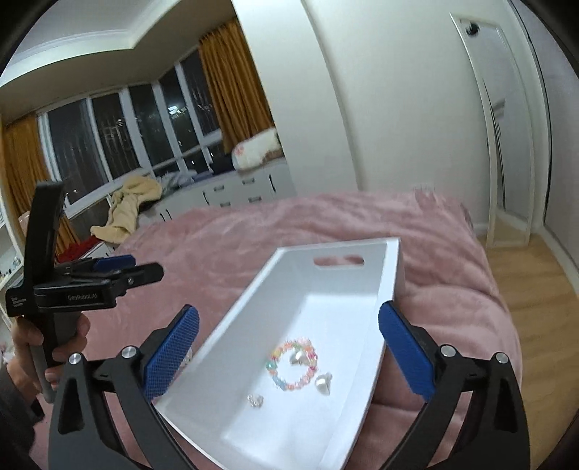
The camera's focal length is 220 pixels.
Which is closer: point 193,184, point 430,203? point 430,203
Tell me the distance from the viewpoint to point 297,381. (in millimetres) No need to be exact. 237
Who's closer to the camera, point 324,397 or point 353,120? point 324,397
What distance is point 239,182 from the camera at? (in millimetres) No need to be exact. 1847
